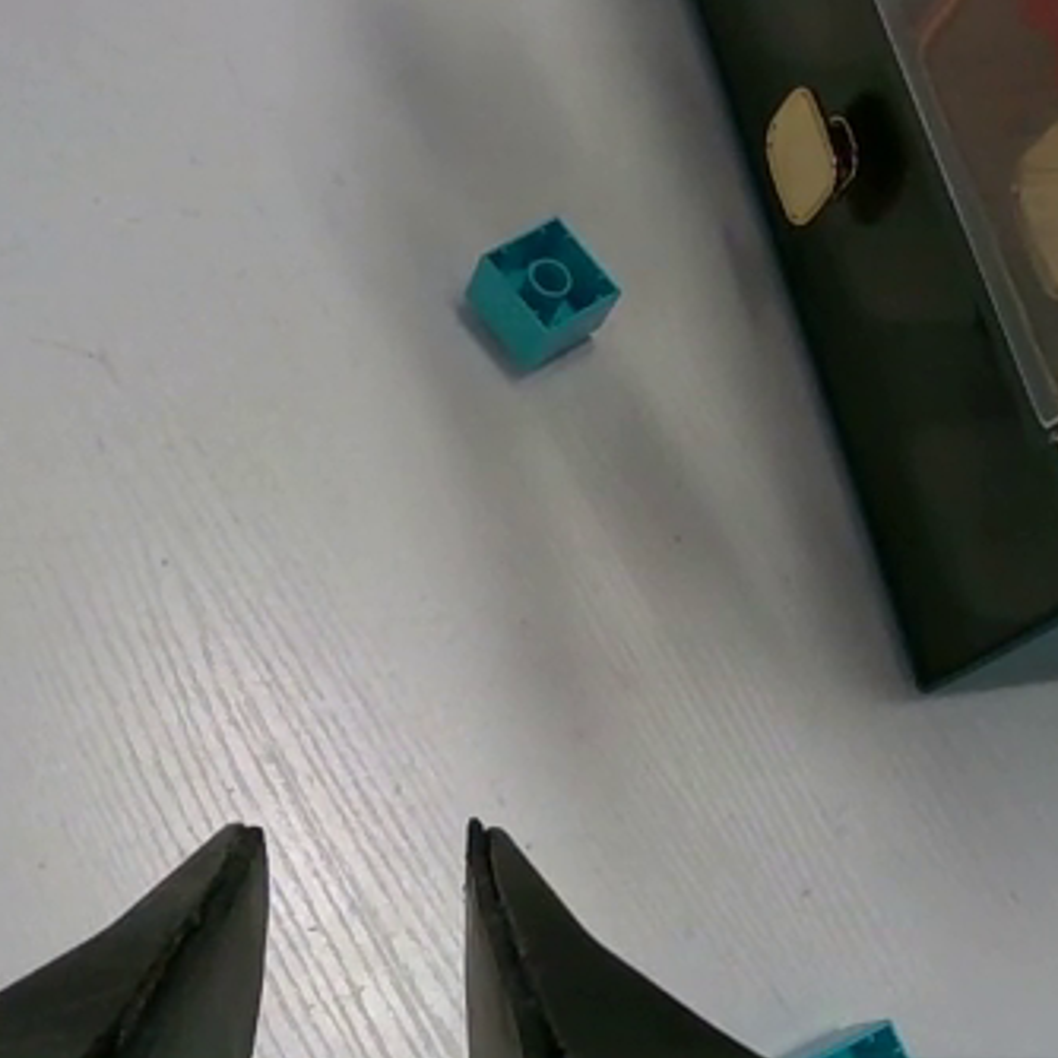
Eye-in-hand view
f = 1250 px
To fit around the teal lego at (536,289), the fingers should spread 3.8 centimetres.
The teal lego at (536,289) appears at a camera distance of 36.5 centimetres.
